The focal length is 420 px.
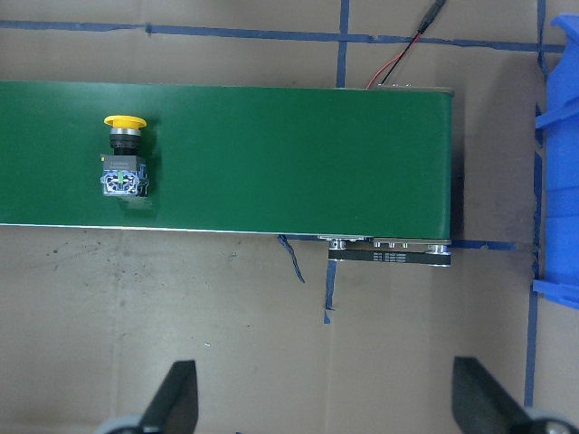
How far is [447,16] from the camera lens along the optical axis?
1.647 feet

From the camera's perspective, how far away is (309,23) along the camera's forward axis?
1.655 ft

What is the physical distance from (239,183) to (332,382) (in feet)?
0.84

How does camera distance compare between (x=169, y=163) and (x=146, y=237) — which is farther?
(x=146, y=237)

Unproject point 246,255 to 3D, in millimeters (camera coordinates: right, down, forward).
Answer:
(-53, 45, 497)

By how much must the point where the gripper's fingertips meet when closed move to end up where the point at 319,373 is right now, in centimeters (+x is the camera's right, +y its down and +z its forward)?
(2.1, 12.5, 33.1)

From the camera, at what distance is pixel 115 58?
1.663 feet

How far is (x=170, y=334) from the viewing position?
0.49 m

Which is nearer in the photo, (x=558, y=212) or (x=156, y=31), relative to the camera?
(x=558, y=212)

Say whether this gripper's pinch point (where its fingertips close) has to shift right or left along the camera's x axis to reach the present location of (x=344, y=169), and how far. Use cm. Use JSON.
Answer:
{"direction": "right", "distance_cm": 4.2}

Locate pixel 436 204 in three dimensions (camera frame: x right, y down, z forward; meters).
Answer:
(0.146, -0.012, 0.425)

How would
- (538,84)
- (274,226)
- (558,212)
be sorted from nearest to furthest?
(274,226) → (558,212) → (538,84)

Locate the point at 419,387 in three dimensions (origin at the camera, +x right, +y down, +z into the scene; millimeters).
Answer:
(149, 198, 489)

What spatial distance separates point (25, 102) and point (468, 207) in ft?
1.64

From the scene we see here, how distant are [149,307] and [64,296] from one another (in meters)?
0.10

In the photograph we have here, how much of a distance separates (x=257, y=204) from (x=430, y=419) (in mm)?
321

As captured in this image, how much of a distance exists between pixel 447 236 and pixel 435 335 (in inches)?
5.46

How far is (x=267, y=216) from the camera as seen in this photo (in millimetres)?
427

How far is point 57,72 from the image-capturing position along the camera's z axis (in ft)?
1.66

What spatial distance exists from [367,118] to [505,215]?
0.689 feet

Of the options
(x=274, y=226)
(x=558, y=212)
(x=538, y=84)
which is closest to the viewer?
(x=274, y=226)

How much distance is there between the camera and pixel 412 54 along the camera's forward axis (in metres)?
0.50

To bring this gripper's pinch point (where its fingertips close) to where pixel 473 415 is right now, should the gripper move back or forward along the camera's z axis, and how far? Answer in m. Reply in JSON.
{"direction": "back", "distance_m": 0.032}

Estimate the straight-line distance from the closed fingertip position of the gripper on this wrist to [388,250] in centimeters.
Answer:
28.6

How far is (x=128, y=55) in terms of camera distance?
507mm

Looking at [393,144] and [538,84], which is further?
[538,84]

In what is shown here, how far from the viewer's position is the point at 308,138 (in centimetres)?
42.9
